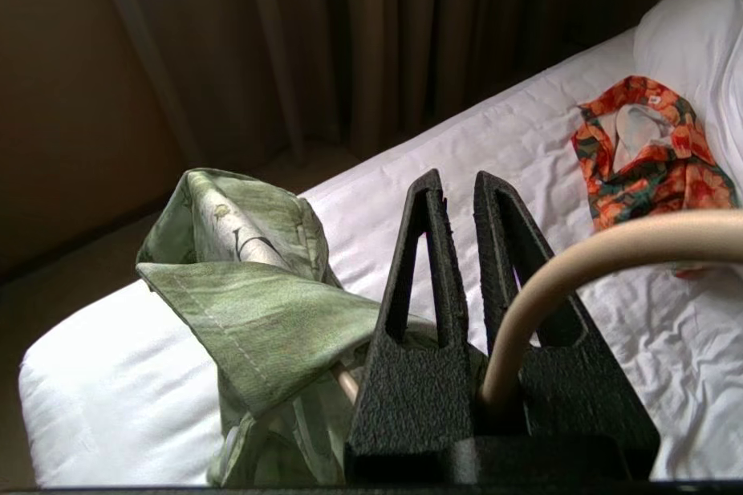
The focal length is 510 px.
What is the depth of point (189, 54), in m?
1.641
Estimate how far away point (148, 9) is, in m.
1.445
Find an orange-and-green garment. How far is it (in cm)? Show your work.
Pixel: (644, 165)
Endpoints: (580, 168), (705, 135)
Span in pixels = √((705 - 580)² + (168 - 135)²) = 129 px
Physical span ≈ 23.1 cm
Depth = focal length × physical span / span in pixels = 510 × 23.1 / 129 = 91.3 cm
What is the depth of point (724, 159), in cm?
90.8
